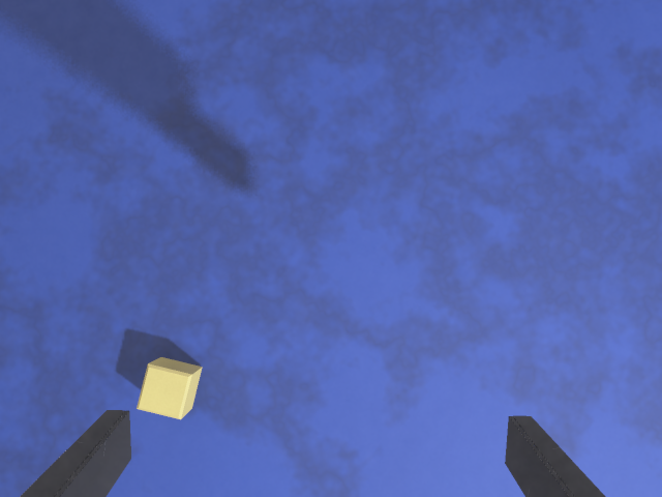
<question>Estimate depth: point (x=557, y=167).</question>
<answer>about 256 mm</answer>
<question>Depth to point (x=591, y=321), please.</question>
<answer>about 252 mm</answer>
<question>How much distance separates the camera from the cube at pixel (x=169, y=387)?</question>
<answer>about 230 mm</answer>
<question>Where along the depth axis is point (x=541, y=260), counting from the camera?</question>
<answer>about 254 mm</answer>
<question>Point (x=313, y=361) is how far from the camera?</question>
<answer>about 251 mm</answer>
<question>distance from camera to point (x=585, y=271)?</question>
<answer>about 254 mm</answer>
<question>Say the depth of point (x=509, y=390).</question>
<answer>about 251 mm</answer>
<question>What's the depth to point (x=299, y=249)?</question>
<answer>about 254 mm</answer>
